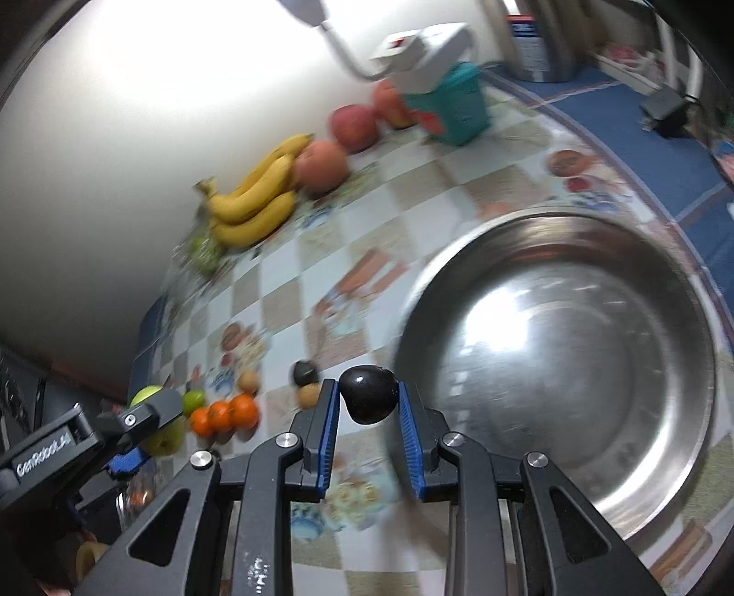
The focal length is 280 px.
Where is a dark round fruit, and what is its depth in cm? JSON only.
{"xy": [368, 399], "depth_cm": 11.6}
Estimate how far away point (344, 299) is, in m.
0.27
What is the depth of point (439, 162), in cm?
27.4
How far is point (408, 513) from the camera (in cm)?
16.4
